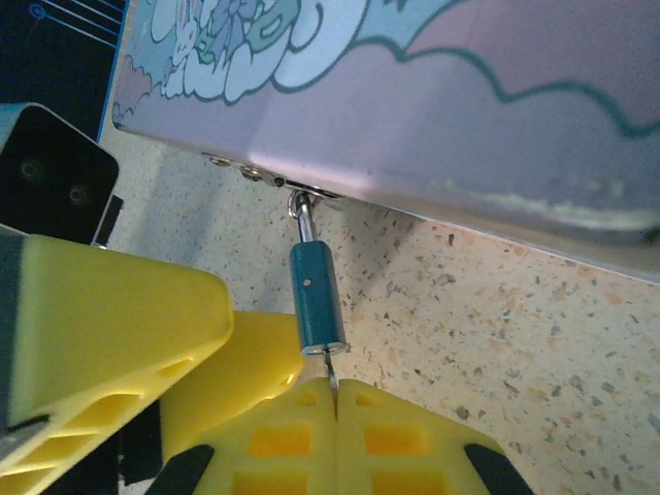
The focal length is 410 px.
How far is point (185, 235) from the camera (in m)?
0.266
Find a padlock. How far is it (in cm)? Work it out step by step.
Location: (315, 294)
Endpoints: (301, 191), (324, 354)
Apparent size = √((324 − 301)² + (354 − 191)²) = 165 px
Physical size ≈ 4.0 cm
Depth = focal length × physical size ÷ apparent size = 410 × 4.0 ÷ 165 = 9.9 cm
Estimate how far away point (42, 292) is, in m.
0.069
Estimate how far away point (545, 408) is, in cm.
9.4
